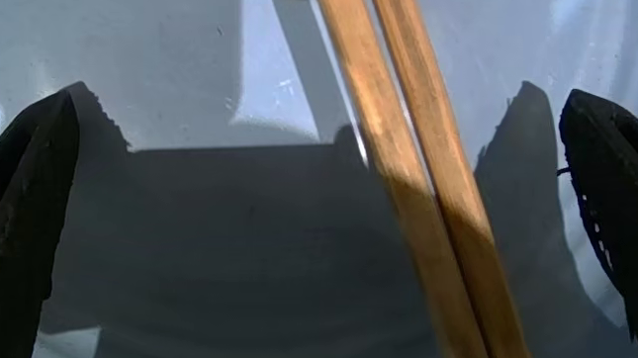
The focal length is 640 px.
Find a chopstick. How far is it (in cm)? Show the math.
Pixel: (448, 240)
Endpoints: (367, 145), (452, 114)
Span in the image = √((452 − 367)² + (145 − 114)²) = 90 px
Physical span ≈ 1.6 cm
Distance = focal length × physical span / span in the image = 640 × 1.6 / 90 = 11.4 cm
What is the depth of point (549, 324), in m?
0.125
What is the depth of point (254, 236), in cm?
13.2
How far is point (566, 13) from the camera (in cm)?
13.5
